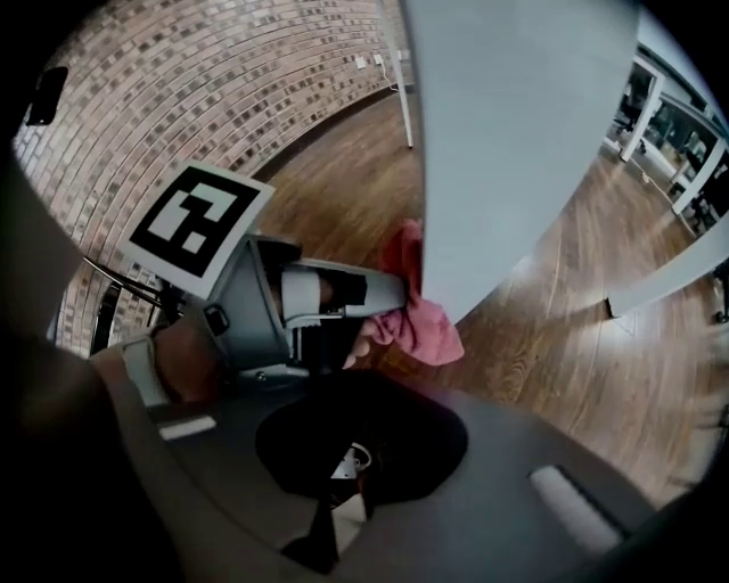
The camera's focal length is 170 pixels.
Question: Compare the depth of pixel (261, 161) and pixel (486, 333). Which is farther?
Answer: Pixel (261, 161)

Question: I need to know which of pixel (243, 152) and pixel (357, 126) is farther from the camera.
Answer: Pixel (357, 126)

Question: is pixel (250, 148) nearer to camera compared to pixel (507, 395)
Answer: No

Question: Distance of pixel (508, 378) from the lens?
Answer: 24.9 cm

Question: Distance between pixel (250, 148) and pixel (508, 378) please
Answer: 135.8 cm

